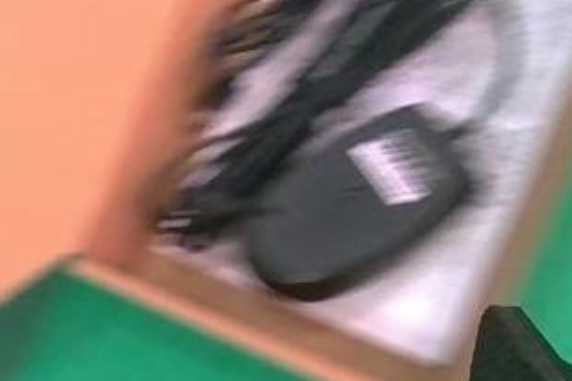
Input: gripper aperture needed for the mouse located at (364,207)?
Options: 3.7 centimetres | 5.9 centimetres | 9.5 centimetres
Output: 5.9 centimetres
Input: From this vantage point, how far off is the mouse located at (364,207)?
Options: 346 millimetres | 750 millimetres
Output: 346 millimetres
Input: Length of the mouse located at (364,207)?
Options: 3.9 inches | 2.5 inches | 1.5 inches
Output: 3.9 inches
